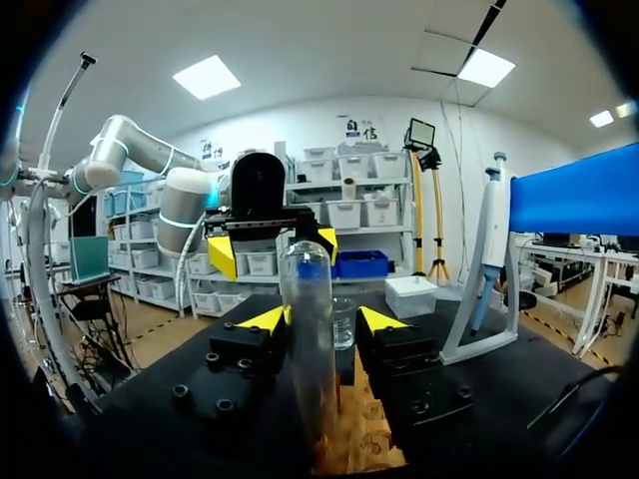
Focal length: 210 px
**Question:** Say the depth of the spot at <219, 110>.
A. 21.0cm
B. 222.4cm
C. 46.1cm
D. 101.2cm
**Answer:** B.

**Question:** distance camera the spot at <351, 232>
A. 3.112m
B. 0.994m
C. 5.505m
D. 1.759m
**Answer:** D.

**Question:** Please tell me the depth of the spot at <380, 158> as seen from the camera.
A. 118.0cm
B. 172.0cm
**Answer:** B.

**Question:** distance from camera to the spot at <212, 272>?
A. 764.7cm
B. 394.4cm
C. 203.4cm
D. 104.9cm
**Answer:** C.

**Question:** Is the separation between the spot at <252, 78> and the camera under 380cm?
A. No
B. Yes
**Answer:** B.

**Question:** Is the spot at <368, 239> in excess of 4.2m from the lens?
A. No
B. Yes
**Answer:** A.

